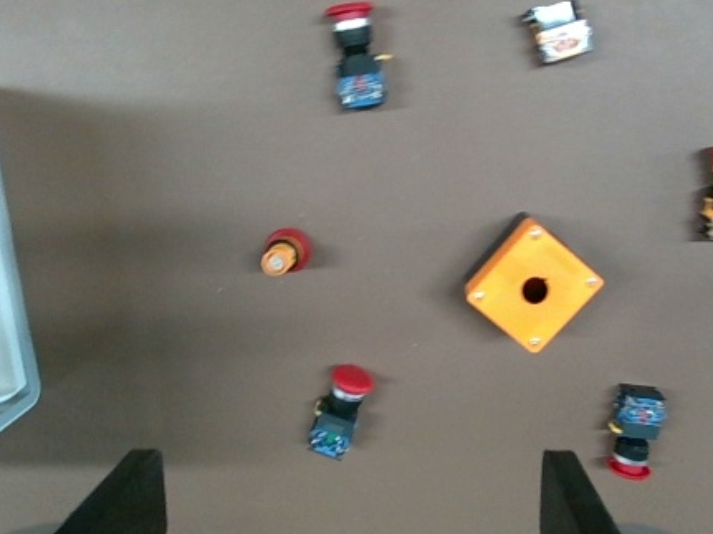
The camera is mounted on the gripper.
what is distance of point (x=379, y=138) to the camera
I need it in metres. 0.525 m
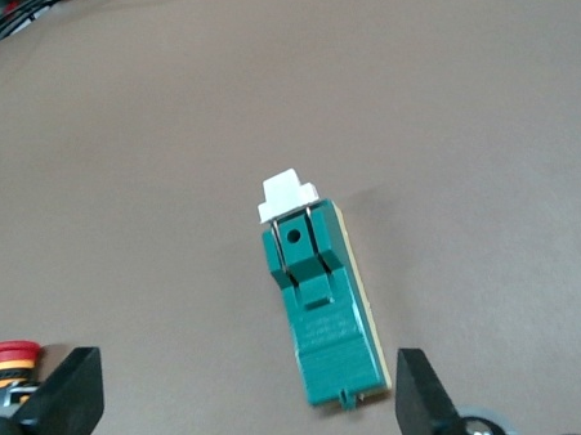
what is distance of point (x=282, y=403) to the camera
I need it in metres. 0.312 m
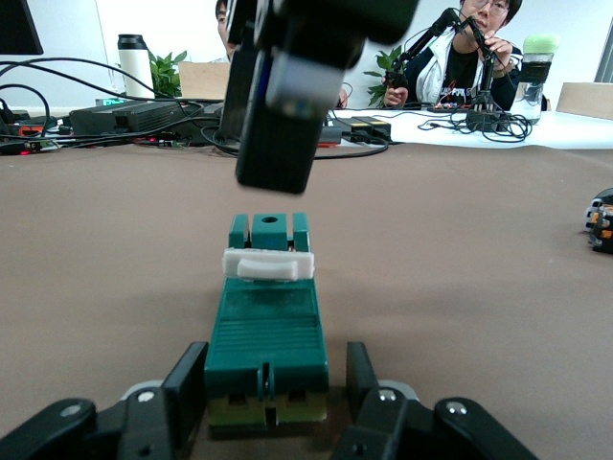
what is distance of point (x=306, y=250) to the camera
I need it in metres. 0.186 m
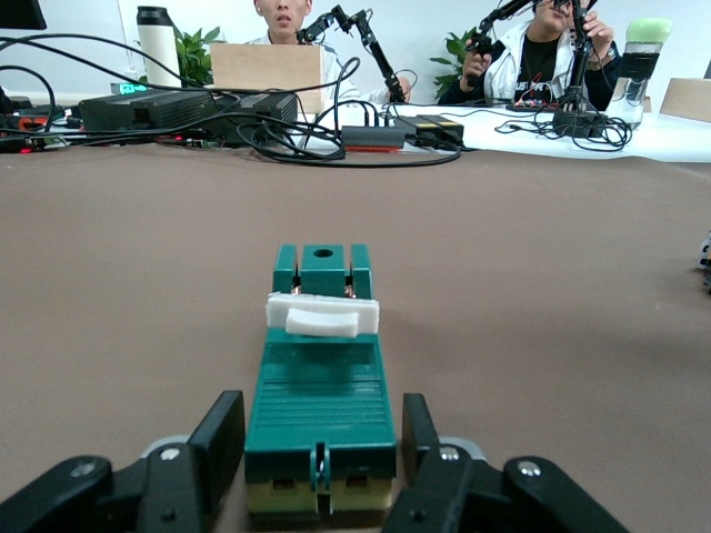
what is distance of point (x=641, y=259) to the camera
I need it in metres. 0.308 m
